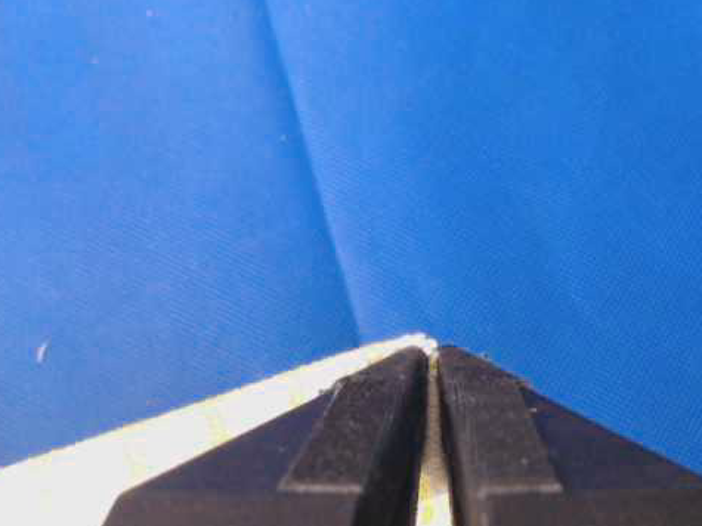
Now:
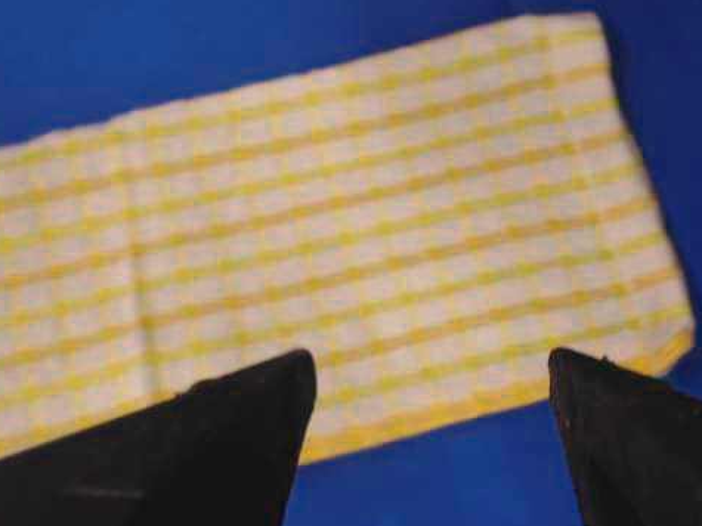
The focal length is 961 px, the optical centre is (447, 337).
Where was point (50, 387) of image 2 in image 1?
out of view
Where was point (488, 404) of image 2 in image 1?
out of view
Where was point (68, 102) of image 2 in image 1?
out of view
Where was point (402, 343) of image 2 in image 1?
out of view
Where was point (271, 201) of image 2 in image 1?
out of view
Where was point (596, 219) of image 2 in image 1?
hidden
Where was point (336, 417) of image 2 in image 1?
out of view
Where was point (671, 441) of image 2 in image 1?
on the gripper
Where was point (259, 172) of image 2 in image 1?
out of view
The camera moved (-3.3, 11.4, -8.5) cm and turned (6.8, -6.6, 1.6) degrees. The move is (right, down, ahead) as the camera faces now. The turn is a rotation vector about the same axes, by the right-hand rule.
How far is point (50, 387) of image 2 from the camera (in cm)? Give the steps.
Match in image 1: out of view, so can't triangulate
Depth ~ 29.1 cm
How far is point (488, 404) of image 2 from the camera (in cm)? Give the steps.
Match in image 1: out of view, so can't triangulate
Depth ~ 29.8 cm
